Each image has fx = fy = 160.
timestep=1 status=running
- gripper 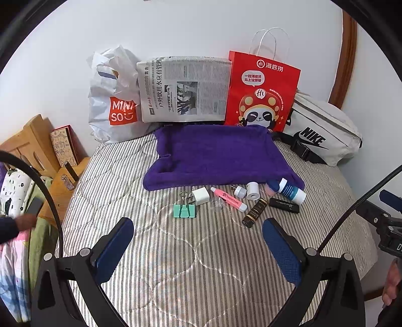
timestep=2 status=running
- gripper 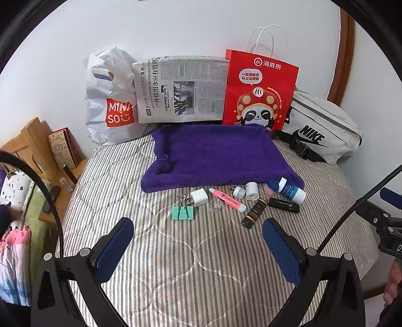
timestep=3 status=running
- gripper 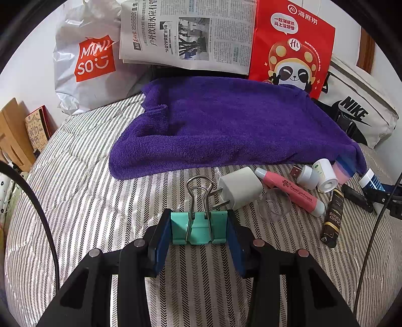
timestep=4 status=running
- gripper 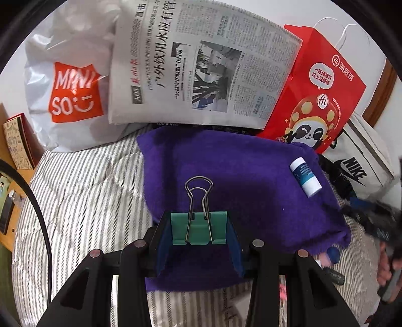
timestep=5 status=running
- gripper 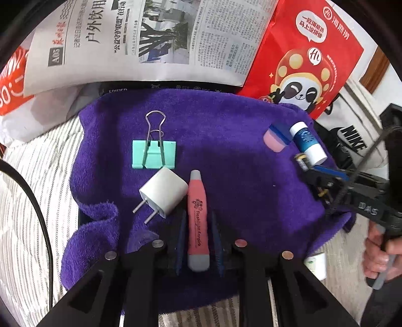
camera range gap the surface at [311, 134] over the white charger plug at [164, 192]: 0.09 m
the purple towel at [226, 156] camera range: 0.17 m
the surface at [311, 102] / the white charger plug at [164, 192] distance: 0.32 m
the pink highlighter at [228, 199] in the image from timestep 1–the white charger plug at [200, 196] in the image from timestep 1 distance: 0.06 m
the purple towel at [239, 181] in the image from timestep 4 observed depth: 0.23 m
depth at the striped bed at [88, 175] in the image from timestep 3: 0.15 m
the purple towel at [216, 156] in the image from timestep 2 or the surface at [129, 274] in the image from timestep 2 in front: The surface at [129, 274] in the image from timestep 2
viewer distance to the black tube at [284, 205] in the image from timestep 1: 0.31 m
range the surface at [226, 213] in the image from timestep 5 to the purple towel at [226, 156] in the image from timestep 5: 0.07 m
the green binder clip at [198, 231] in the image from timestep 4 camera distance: 0.11 m
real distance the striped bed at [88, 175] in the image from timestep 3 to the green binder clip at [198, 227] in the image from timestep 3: 0.14 m
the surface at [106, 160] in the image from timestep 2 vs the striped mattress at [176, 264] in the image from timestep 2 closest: The striped mattress at [176, 264] in the image from timestep 2
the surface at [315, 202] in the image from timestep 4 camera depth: 0.24 m
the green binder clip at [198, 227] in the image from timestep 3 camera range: 0.11 m
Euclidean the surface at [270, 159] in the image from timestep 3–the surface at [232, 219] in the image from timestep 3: 0.09 m
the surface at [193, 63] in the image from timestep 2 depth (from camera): 0.34 m
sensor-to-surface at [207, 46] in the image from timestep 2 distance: 0.37 m
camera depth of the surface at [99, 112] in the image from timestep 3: 0.25 m
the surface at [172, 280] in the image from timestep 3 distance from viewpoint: 0.09 m
